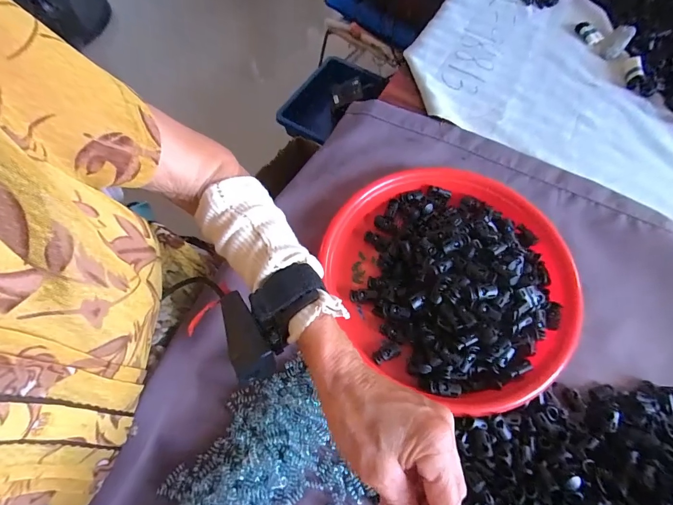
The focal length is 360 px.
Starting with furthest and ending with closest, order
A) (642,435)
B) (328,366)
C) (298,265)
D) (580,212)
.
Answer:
(580,212), (642,435), (298,265), (328,366)

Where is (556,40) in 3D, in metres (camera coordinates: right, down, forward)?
(0.335, -0.323, 0.543)

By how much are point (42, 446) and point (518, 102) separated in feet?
1.98

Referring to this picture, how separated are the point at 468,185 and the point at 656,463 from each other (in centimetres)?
29.7

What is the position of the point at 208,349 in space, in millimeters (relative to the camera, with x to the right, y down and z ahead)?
(-123, 93, 343)

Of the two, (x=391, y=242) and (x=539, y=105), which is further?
(x=539, y=105)

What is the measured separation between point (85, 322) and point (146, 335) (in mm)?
59

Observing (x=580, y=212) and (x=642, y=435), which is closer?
(x=642, y=435)

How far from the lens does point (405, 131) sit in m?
0.47

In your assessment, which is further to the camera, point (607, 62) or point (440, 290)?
point (607, 62)

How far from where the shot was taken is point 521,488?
0.28 metres

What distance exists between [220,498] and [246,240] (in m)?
0.21

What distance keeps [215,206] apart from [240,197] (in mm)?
21

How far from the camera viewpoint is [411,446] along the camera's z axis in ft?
0.67

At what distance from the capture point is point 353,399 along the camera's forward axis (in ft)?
0.73

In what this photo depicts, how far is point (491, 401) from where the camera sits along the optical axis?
31.4 cm

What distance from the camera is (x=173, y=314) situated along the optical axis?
13.19 inches

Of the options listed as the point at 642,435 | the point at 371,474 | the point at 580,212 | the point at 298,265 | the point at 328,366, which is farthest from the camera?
the point at 580,212

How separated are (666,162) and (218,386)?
0.59 m

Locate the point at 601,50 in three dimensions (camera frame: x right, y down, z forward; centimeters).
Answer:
(39.5, -30.1, 53.2)

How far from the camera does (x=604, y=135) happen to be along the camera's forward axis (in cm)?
47.7

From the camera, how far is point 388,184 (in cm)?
41.0

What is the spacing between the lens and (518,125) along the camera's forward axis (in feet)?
1.55
